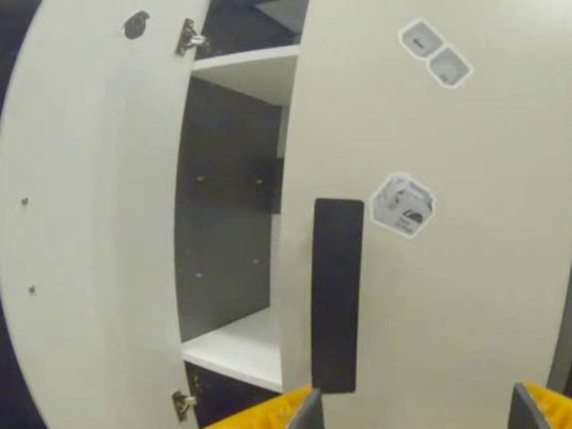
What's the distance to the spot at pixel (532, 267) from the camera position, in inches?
11.5 in

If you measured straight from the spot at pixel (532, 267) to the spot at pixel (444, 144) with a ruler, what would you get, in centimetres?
14.4 cm

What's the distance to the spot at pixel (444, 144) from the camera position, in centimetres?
29.2 cm

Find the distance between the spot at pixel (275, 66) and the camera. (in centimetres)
48.2 cm

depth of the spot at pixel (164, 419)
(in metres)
0.509 m

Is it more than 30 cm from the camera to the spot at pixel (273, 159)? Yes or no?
yes

